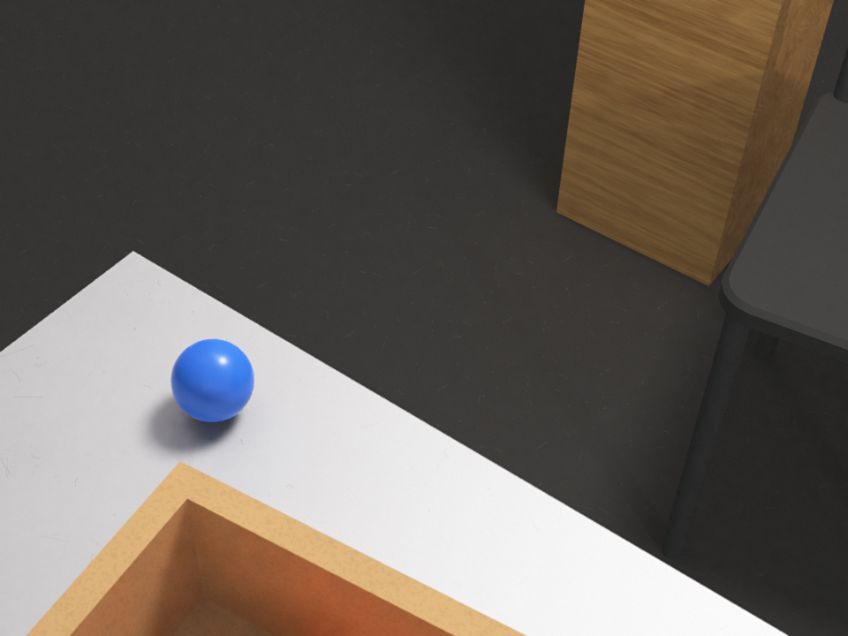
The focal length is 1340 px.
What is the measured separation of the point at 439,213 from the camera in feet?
6.968

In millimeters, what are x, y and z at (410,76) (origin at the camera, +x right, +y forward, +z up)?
(-24, 2372, 426)

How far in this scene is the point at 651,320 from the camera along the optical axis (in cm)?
197.5

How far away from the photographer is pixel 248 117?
2.278m

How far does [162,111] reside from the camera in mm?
2281

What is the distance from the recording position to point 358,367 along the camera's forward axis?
1.893 metres

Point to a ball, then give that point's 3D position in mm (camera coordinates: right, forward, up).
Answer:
[212, 380], at (-98, 624, -29)

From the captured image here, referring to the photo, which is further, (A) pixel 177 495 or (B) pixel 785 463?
(B) pixel 785 463

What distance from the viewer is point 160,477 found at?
0.628 m

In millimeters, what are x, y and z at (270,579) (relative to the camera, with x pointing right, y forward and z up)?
(-61, 536, -104)

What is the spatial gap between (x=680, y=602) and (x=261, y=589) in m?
0.184

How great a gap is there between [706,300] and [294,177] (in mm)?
683

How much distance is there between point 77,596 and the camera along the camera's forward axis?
1.629 ft

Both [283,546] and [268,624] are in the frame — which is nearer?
[283,546]

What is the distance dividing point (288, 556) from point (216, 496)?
0.039 m

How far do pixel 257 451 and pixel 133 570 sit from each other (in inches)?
5.37

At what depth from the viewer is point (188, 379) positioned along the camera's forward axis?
0.626 meters

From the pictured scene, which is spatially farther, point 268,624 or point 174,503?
point 268,624
